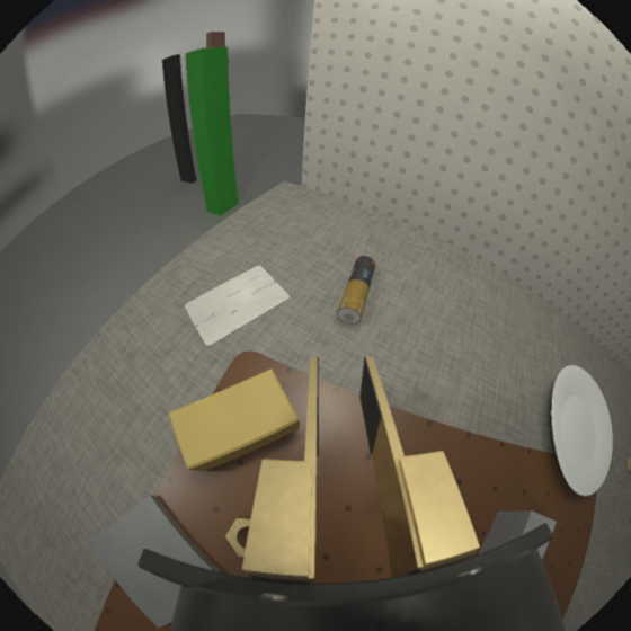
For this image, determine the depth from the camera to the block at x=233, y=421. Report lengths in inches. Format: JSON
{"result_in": 5.2}
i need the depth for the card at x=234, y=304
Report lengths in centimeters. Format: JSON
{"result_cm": 22.0}
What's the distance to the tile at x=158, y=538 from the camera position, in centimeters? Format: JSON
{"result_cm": 9.6}
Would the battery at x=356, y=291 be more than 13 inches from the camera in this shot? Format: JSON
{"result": false}
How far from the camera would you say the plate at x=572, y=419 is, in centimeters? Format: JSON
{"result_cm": 15.6}
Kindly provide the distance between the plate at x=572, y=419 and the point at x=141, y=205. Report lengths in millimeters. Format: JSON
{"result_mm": 2534}
